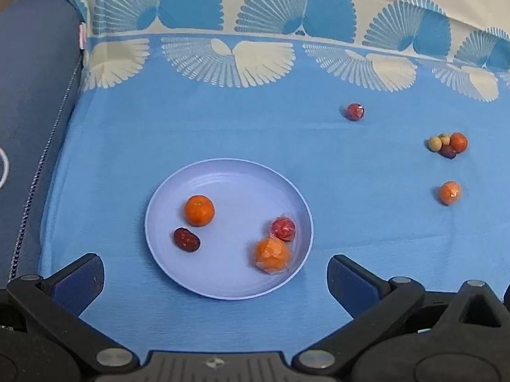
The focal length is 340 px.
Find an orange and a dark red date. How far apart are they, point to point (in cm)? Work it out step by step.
Orange: at (198, 208), depth: about 41.0 cm
Dark red date: at (185, 239), depth: about 39.0 cm
Gap in the image plane: about 3.7 cm
Depth gap = 41.0 - 39.0 = 2.0 cm
Distance = sqrt(gap in the image plane^2 + depth gap^2) = sqrt(3.7^2 + 2.0^2) = 4.2 cm
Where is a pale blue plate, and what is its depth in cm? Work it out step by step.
Position in the image: (247, 193)
Edges: (145, 229), (312, 229)
Size in the image = 312 - 145 = 167 px
True size: about 20.0 cm
Distance from the camera = focal length * true size / size in the image = 340 * 20.0 / 167 = 40.7 cm
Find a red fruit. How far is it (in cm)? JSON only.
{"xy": [283, 227], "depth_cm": 39.6}
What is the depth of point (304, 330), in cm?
33.9
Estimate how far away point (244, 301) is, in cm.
36.0
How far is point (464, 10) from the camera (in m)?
0.642
